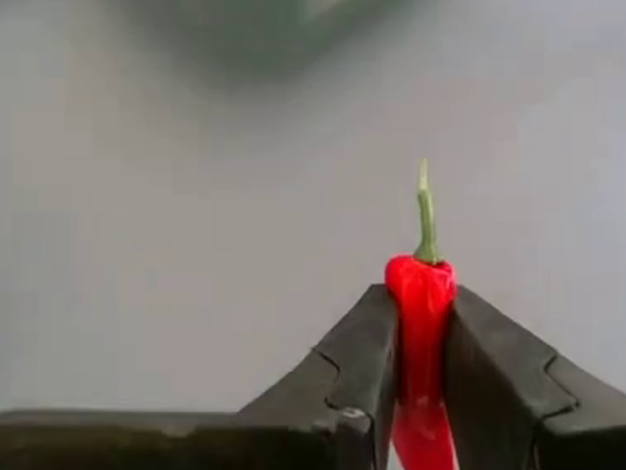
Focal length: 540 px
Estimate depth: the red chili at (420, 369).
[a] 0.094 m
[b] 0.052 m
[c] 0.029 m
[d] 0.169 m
a
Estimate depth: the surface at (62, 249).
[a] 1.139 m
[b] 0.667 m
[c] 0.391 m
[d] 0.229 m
d
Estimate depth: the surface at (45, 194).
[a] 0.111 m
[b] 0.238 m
b
